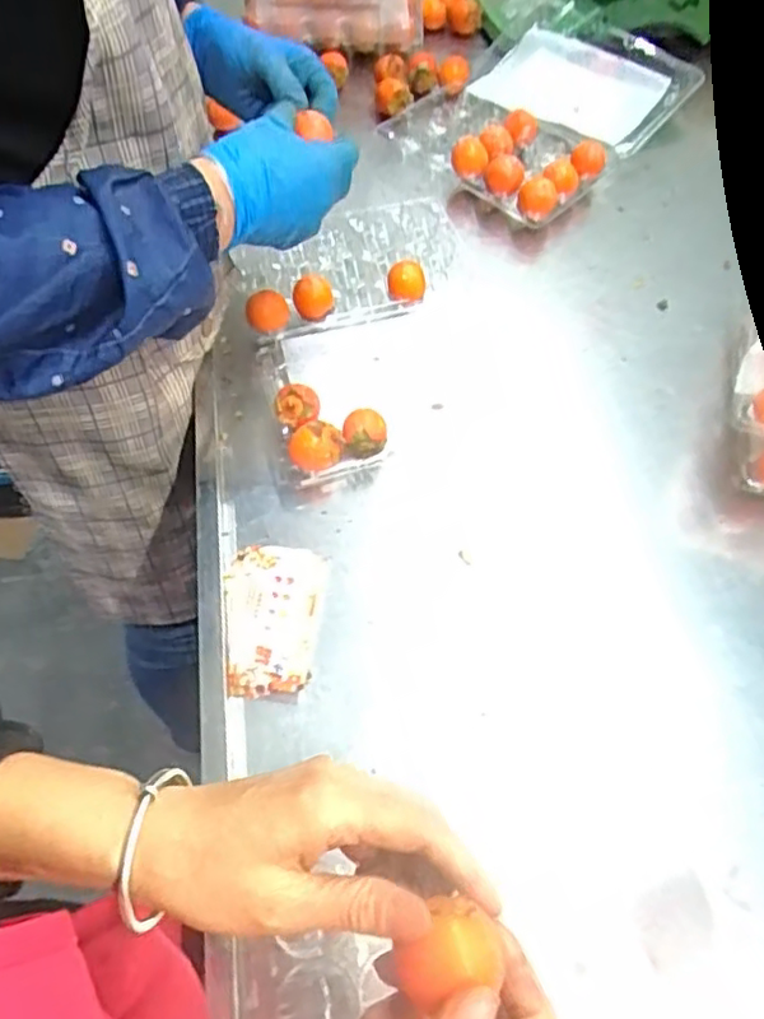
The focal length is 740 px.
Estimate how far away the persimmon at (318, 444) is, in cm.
63.9
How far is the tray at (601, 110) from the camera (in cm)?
91.8
